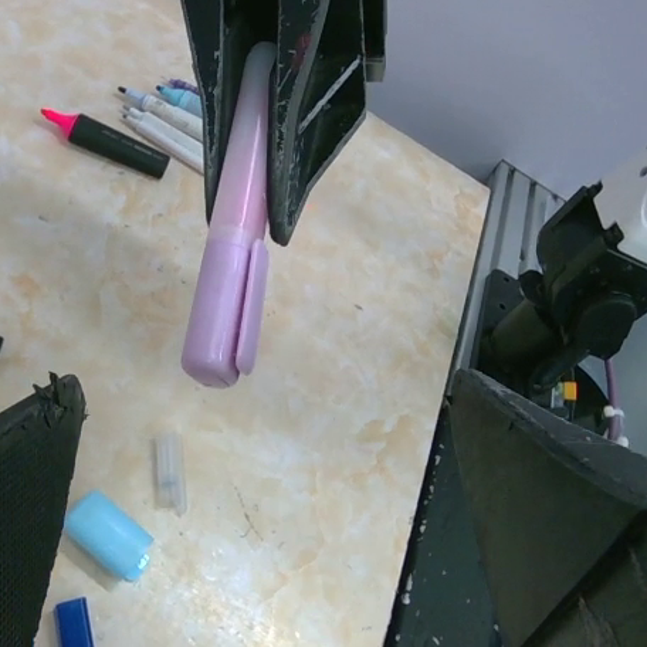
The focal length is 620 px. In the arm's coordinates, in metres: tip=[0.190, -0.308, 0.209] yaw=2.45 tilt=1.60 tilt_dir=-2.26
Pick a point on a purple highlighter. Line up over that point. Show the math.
Purple highlighter: pixel (229, 291)
Where the gripper would land: (121, 608)
Offset right in the picture ≈ -0.009 m (measured in the arm's xy plane; from this camera angle, the point appears right of the landing spot)
Offset up in the picture ≈ 0.036 m
Picture right, in the arm's axes = (cos(yaw), sin(yaw)) = (cos(2.45), sin(2.45)) = (-0.770, 0.638)
Picture up, in the arm's axes = (-sin(yaw), cos(yaw)) = (-0.638, -0.770)
Move = offset right * picture right + offset up * picture up = -0.009 * (-0.770, 0.638) + 0.036 * (-0.638, -0.770) = (-0.016, -0.033) m
Goal = tip + move = (0.190, -0.308) + (-0.016, -0.033) = (0.174, -0.341) m
Distance to move = sqrt((-0.016)^2 + (-0.033)^2) = 0.037 m
Lined up already (within 0.02 m)? 0.037 >= 0.02, so no
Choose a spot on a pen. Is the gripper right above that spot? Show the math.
Pen: pixel (146, 122)
Where the gripper would land: (121, 608)
Offset right in the picture ≈ -0.041 m (measured in the arm's xy plane; from this camera angle, the point appears right of the landing spot)
Offset up in the picture ≈ 0.353 m
Picture right, in the arm's axes = (cos(yaw), sin(yaw)) = (cos(2.45), sin(2.45)) = (-0.770, 0.638)
Picture up, in the arm's axes = (-sin(yaw), cos(yaw)) = (-0.638, -0.770)
Move = offset right * picture right + offset up * picture up = -0.041 * (-0.770, 0.638) + 0.353 * (-0.638, -0.770) = (-0.194, -0.298) m
Goal = tip + move = (0.190, -0.308) + (-0.194, -0.298) = (-0.004, -0.606) m
Distance to move = sqrt((-0.194)^2 + (-0.298)^2) = 0.356 m
Lined up (within 0.02 m)? 0.356 >= 0.02, so no
